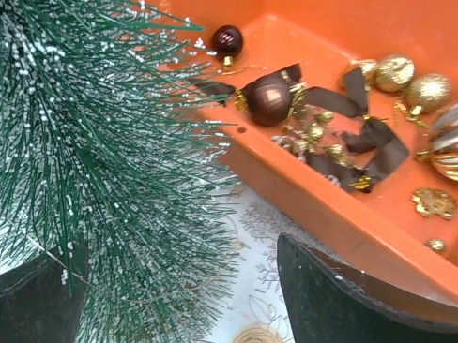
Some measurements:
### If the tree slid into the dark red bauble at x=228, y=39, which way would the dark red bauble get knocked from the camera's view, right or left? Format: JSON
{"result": "right"}

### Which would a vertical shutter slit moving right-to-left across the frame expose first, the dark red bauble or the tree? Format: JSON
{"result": "the dark red bauble"}

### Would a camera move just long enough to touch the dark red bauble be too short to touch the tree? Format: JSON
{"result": "no"}

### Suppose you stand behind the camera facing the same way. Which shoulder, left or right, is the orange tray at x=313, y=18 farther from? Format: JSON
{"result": "left"}

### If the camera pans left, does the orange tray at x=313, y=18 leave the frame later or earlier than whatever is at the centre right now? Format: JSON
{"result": "earlier"}

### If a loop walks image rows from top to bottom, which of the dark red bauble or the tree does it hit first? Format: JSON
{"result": "the dark red bauble"}

